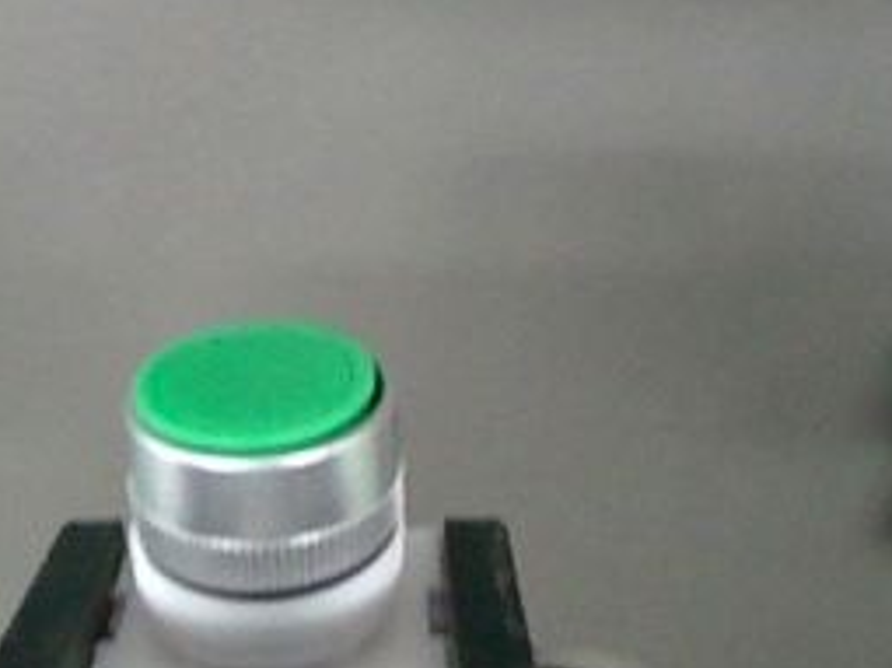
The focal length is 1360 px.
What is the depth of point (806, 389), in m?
0.302
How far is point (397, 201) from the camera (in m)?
0.291
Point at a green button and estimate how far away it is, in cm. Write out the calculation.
Position in the image: (264, 389)
Opposite edges: (134, 389), (379, 389)
Span in the image = 379 - 134 = 245 px
True span ≈ 2.4 cm
Depth = focal length × true span / span in the image = 1360 × 2.4 / 245 = 13.3 cm
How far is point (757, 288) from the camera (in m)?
0.294
